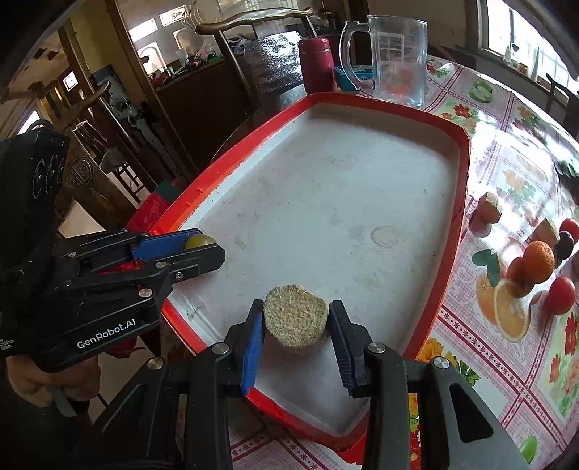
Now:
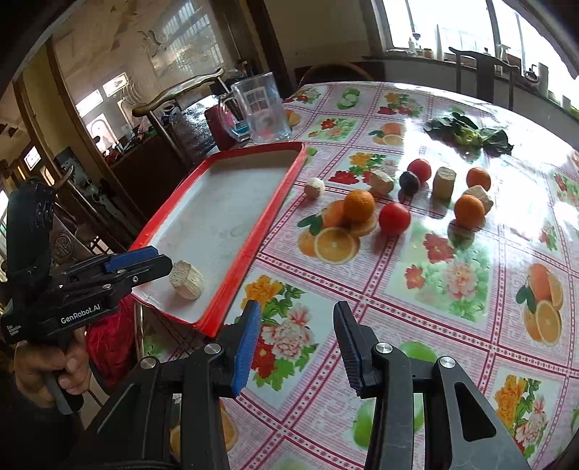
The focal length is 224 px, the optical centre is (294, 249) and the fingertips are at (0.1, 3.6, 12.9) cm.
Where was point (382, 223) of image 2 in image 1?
[552, 296]
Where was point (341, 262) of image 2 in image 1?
[516, 339]
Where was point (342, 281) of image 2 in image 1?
[514, 367]
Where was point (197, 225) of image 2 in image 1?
[297, 194]
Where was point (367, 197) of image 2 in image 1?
[552, 259]
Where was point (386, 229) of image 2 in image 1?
[554, 304]
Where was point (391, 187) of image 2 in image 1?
[554, 244]
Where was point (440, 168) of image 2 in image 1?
out of view
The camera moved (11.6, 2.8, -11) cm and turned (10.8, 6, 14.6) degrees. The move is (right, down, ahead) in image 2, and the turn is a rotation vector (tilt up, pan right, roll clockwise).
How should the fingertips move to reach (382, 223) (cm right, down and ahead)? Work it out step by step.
Match in image 1: (552, 296)
Lens distortion: too large to triangulate
Estimated depth ≈ 20.2 cm
Right of the camera ≈ 8.4 cm
Down from the camera ≈ -2.4 cm
From the fingertips = (right, down, depth) − fingertips = (8.4, -2.4, 20.2) − (0.1, 3.6, 12.9) = (8.3, -6.0, 7.3) cm
If I closed now, would that point be between the fingertips? no
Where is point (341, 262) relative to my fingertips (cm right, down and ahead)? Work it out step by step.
Match in image 1: (516, 339)
Lens distortion: too large to triangulate
Estimated depth ≈ 20.2 cm
Right of the camera = (x − centre x) × depth / focal length = (341 − 294) × 20.2 / 224 = 4.2 cm
Down from the camera = (y − centre y) × depth / focal length = (262 − 249) × 20.2 / 224 = 1.2 cm
From the fingertips = (right, down, depth) − fingertips = (4.2, 1.2, 20.2) − (0.1, 3.6, 12.9) = (4.1, -2.4, 7.3) cm
If I closed now, would that point be between the fingertips? no
